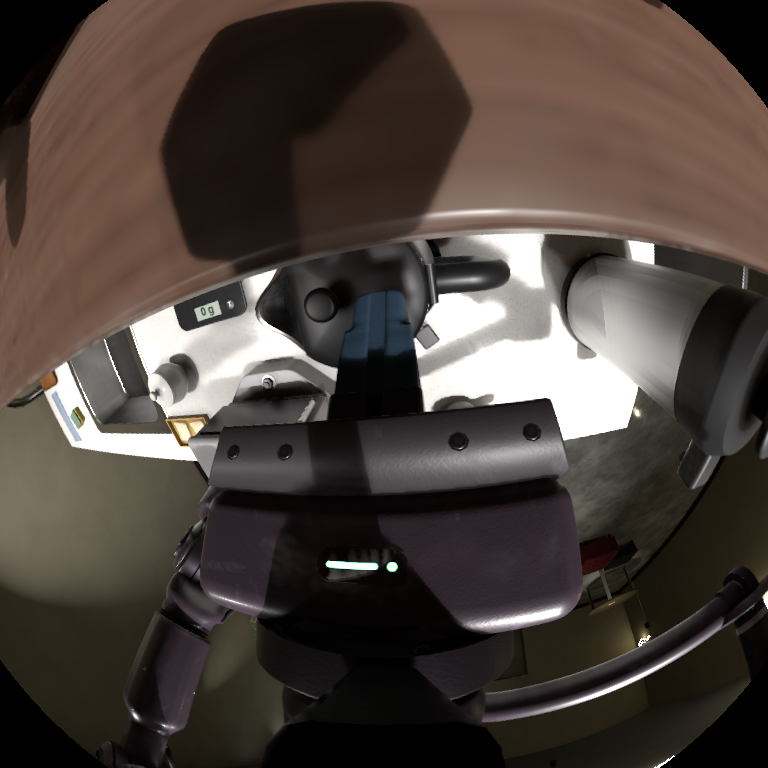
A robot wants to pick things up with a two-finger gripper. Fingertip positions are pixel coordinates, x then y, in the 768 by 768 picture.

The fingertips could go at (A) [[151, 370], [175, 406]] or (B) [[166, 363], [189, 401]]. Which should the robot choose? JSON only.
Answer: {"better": "A", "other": "slips"}

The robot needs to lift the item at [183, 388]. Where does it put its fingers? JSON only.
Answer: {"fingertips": [[152, 370], [175, 407]]}

